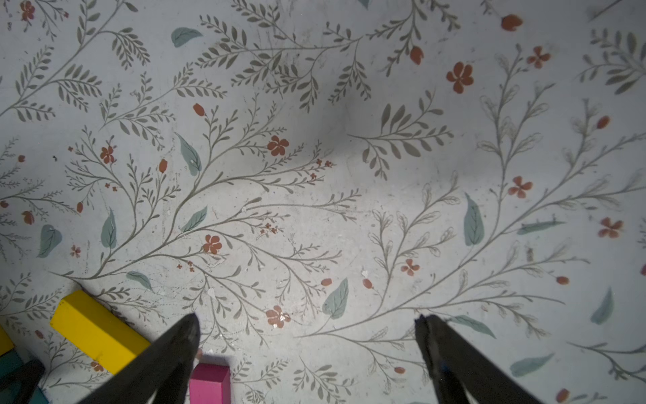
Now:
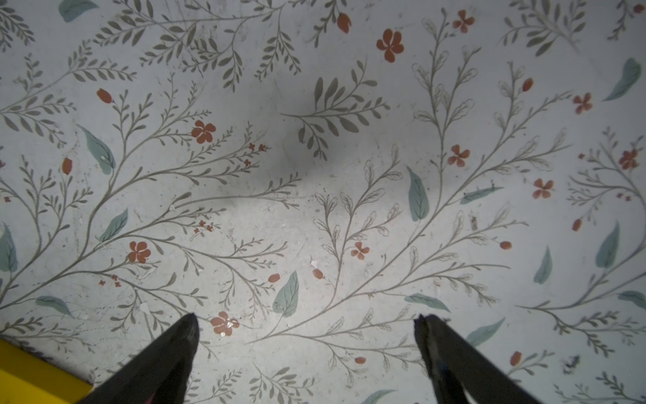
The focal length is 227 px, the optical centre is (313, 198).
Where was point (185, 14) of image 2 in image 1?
[273, 43]
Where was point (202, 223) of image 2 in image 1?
[268, 225]
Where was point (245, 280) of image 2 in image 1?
[300, 280]
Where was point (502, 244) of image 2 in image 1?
[558, 279]
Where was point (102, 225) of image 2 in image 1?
[185, 218]
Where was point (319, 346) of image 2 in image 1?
[362, 350]
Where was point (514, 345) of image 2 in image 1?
[562, 382]
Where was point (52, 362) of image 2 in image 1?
[133, 327]
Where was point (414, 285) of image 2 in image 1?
[461, 307]
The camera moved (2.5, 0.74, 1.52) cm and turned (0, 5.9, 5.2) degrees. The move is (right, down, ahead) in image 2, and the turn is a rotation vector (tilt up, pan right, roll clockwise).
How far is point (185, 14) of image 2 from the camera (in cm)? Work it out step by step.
Match in image 1: (273, 43)
Lens distortion: small, but non-square pixels can throw off triangulation
Depth by eye ≈ 13.6 cm
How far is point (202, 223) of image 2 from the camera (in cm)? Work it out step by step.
Match in image 1: (268, 225)
Lens distortion: small
Corrected for the turn = (268, 225) rotated by (0, -5.9, -5.2) degrees = (246, 231)
Disparity in x = 246 − 202 = 44 px
Pixels from centre = 246 − 313 = -67 px
Depth = (focal length × move right − pixels from centre × move ahead) ÷ disparity = (227 × 2.5 − (-67) × 1.52) ÷ 44 = (567.5 − (-101.84)) ÷ 44 = 669.34 ÷ 44 = 15.2 cm
